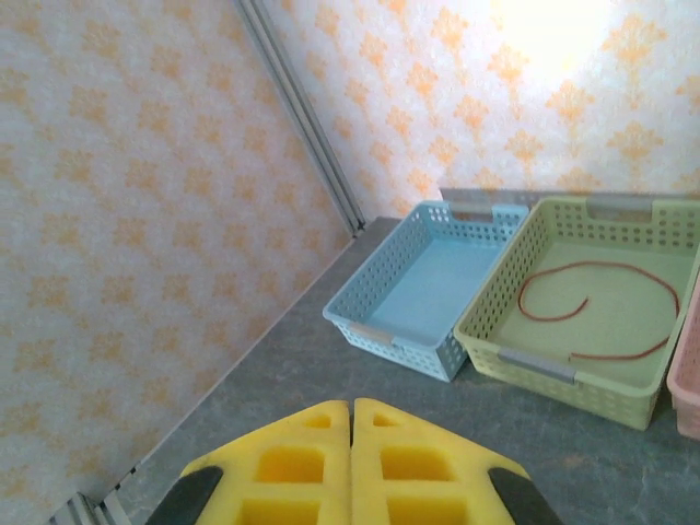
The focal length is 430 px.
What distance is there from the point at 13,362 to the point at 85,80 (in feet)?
1.362

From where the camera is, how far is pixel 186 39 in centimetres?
70.1

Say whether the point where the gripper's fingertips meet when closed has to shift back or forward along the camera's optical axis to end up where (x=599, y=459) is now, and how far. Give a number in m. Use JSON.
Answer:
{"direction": "forward", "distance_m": 0.330}

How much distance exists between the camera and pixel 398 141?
78.3 cm

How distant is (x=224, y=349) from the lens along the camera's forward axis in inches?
32.81

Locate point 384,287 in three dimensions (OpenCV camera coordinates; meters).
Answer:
(0.051, 0.048, 0.731)

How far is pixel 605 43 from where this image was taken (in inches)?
18.95

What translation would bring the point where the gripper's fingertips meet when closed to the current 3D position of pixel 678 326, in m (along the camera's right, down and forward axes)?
(0.314, 0.030, 0.317)

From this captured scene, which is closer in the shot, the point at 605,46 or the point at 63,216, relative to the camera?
the point at 605,46

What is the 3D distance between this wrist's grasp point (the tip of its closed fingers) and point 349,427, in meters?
0.018

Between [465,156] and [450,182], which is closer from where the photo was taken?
[465,156]

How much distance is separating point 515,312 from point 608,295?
11.9 centimetres

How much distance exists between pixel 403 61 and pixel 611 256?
425 millimetres

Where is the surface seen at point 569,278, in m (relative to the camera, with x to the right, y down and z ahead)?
(0.307, 0.028, 0.608)

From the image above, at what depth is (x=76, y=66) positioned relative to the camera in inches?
23.66

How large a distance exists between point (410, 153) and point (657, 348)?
1.594 ft

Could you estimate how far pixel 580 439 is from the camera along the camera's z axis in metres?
0.446

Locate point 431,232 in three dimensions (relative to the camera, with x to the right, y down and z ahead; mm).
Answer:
(144, -49, 798)

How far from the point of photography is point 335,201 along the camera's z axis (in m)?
0.972

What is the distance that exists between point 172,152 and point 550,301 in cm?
63.5

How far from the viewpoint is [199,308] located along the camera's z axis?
785mm

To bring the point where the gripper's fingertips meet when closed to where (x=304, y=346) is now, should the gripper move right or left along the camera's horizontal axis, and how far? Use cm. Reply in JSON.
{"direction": "left", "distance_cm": 8.6}

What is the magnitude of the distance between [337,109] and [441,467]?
82.4 centimetres

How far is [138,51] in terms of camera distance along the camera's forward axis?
655 mm

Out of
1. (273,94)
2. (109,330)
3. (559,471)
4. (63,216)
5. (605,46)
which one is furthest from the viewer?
(273,94)

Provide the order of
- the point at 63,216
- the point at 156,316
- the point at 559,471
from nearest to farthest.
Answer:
the point at 559,471
the point at 63,216
the point at 156,316

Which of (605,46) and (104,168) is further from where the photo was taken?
(104,168)
